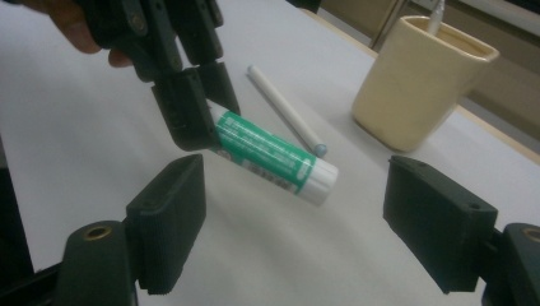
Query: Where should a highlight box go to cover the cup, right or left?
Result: Right
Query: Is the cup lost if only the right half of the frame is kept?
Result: No
